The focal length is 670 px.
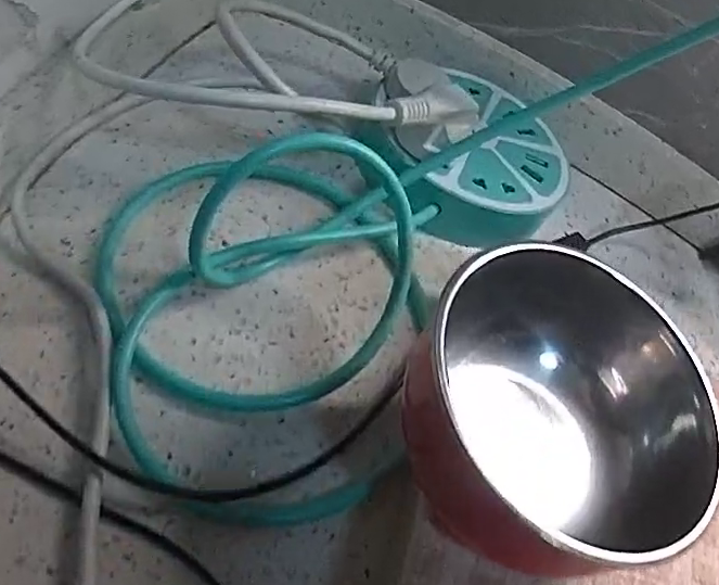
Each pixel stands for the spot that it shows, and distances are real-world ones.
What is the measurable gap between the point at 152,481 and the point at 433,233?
0.19 meters

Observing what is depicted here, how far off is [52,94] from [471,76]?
0.773ft

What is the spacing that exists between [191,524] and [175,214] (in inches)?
5.57

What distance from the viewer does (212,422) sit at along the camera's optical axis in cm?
24.3

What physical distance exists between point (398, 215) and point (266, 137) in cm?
12.3

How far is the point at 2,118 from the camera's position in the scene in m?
0.24

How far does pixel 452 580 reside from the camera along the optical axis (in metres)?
0.20

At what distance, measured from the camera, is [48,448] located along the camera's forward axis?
0.714 ft

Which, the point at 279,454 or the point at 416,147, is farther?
the point at 416,147

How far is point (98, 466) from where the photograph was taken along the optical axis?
21.0 centimetres

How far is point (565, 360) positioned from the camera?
9.13 inches

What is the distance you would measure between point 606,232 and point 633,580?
20.9cm

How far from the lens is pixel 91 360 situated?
0.24m

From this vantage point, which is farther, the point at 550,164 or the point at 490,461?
the point at 550,164

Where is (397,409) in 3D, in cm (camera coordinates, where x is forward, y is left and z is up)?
(26.8, -1.5, -4.7)

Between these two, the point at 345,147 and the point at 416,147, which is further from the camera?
the point at 416,147

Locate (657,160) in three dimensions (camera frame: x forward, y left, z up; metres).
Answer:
(0.393, -0.184, 0.093)

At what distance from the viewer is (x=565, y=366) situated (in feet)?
0.76

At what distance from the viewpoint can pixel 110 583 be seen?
0.20 meters

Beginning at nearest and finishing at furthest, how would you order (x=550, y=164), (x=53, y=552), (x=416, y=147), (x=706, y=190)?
1. (x=53, y=552)
2. (x=416, y=147)
3. (x=550, y=164)
4. (x=706, y=190)

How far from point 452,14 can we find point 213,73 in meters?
0.15

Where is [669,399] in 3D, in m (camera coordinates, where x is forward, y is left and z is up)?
(0.219, -0.111, -0.035)

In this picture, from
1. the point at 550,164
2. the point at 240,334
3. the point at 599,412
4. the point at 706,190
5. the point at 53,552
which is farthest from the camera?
the point at 706,190
